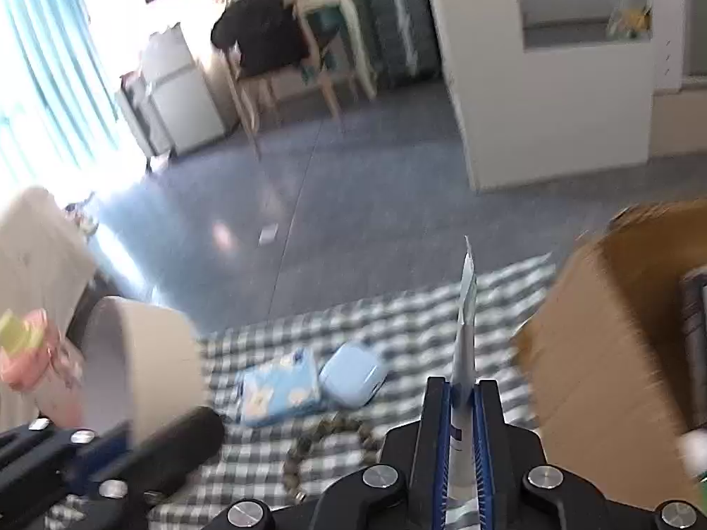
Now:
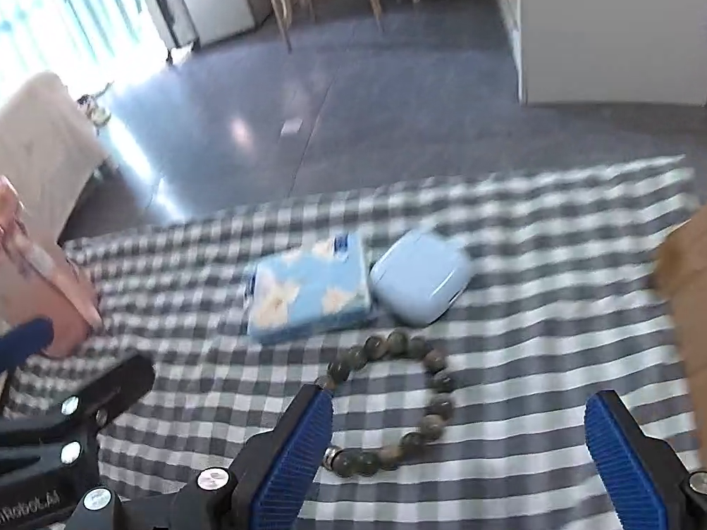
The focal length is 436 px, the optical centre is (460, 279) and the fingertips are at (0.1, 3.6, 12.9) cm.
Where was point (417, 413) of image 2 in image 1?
[355, 466]
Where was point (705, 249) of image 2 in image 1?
[545, 333]
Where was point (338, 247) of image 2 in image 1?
[297, 359]
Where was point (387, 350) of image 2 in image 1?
[334, 427]
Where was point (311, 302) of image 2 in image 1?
[281, 399]
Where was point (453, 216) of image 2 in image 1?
[375, 329]
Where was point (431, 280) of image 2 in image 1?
[359, 378]
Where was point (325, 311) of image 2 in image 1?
[291, 405]
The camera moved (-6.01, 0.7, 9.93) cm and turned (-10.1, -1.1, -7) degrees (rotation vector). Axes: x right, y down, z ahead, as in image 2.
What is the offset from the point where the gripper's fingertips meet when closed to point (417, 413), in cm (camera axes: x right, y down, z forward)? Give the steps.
In image 1: (355, 466)
Lens distortion: too large to triangulate
Depth ≈ 20.0 cm
Right of the camera ≈ -2.1 cm
Down from the camera ≈ 6.3 cm
From the fingertips = (right, down, depth) - fingertips = (-2.1, 6.3, 20.0) - (0.1, 3.6, 12.9) = (-2.2, 2.7, 7.1) cm
Between the fingers? no
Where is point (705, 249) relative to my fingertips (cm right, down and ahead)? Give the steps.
In image 1: (545, 333)
Lens distortion: too large to triangulate
Depth ≈ 19.0 cm
Right of the camera ≈ 12.1 cm
Down from the camera ≈ -1.5 cm
From the fingertips = (right, down, depth) - fingertips = (12.1, -1.5, 19.0) - (0.1, 3.6, 12.9) = (12.0, -5.1, 6.1) cm
Between the fingers? no
